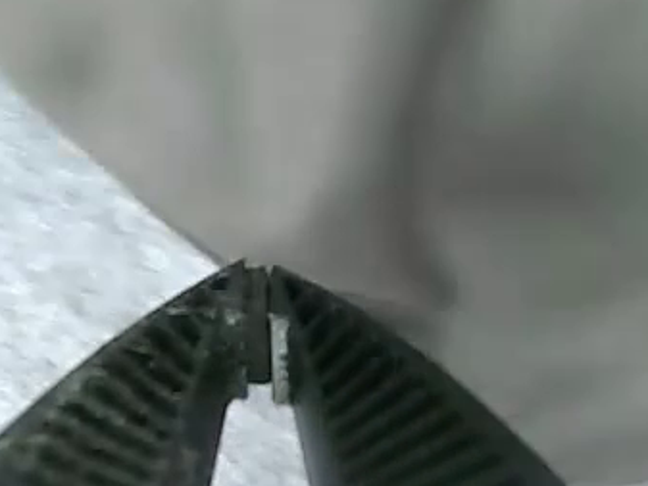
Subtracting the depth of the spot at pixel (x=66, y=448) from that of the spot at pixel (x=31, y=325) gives 0.115 m.
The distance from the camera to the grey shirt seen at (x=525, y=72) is 0.148 m.
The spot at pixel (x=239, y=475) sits 0.239 m from the camera.
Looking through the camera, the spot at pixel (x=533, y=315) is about 0.184 m away.
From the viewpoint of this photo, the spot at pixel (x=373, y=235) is 0.167 m away.
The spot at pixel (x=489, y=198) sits 0.165 m from the camera.
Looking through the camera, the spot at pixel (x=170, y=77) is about 0.158 m away.
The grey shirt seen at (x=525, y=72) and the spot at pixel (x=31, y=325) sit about 0.132 m from each other.
